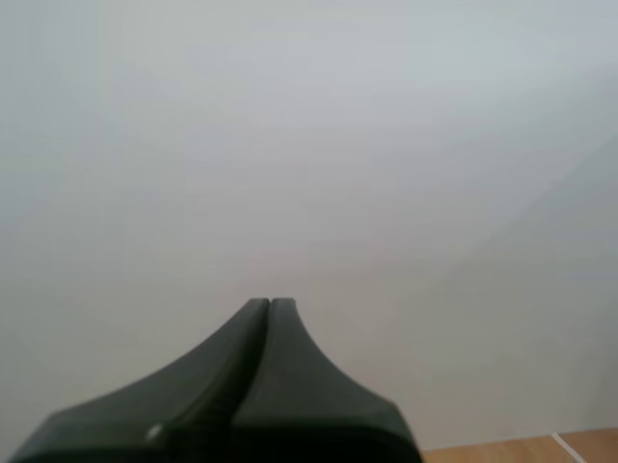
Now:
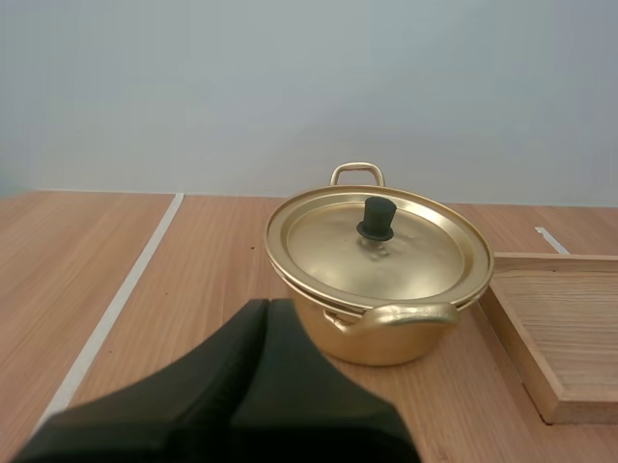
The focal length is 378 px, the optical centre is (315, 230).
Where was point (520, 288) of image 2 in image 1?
out of view
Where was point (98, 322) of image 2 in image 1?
out of view
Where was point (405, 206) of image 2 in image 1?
out of view
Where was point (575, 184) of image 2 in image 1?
[502, 423]
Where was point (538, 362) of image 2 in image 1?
out of view
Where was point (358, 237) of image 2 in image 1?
out of view
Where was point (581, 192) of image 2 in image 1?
[510, 428]
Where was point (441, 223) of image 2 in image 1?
out of view
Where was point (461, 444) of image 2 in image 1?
out of view
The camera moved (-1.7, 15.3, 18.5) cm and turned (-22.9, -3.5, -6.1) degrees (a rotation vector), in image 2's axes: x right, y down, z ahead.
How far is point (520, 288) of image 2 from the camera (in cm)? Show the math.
In image 1: out of view, so can't triangulate
Estimated depth ≈ 34.4 cm
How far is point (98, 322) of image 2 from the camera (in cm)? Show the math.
In image 1: out of view, so can't triangulate
Estimated depth ≈ 29.3 cm
